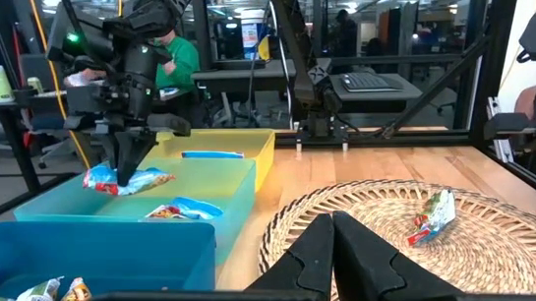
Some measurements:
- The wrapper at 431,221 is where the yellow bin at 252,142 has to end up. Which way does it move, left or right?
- Right.
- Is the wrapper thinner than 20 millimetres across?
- No.
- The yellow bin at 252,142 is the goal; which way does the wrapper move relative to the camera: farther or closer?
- Farther.
